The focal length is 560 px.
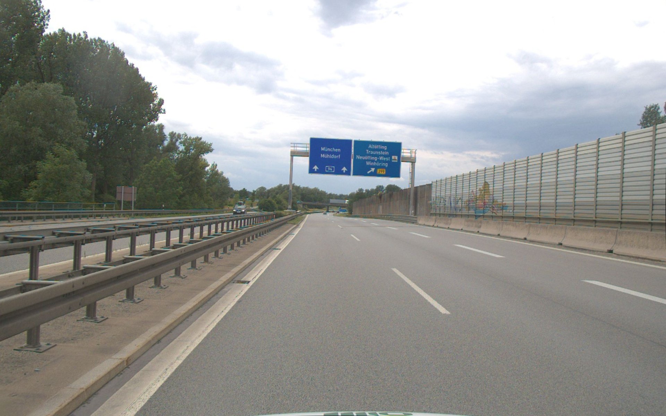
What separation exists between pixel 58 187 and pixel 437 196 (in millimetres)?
34846

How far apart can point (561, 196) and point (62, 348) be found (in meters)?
25.6

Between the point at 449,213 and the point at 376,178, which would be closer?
the point at 449,213

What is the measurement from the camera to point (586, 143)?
24.8 metres

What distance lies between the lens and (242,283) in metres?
11.4

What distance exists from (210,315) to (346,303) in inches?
88.9

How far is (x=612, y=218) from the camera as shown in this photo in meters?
22.3

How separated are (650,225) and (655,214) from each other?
18.3 inches

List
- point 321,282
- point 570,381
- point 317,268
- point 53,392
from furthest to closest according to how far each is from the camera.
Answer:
point 317,268, point 321,282, point 570,381, point 53,392

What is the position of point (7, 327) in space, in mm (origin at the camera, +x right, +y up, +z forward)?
(-2455, -869, 4157)

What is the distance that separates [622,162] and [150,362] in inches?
829

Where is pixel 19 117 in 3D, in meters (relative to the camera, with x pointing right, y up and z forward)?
(-37.46, 9.84, 65.84)

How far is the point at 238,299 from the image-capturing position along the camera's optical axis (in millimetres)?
9430

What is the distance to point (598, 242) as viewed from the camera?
20592 mm

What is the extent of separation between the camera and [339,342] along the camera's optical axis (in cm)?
645

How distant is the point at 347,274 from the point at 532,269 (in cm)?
512

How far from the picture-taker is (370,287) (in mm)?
11022

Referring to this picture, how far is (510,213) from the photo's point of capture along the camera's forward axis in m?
34.3

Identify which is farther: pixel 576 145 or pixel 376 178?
pixel 376 178

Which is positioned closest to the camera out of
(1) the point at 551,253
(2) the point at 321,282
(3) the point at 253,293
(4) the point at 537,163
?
(3) the point at 253,293

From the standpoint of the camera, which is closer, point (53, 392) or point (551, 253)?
point (53, 392)

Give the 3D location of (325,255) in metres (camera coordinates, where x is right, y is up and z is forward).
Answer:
(-0.41, -1.57, 18.19)

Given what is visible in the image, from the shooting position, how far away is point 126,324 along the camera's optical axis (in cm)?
658
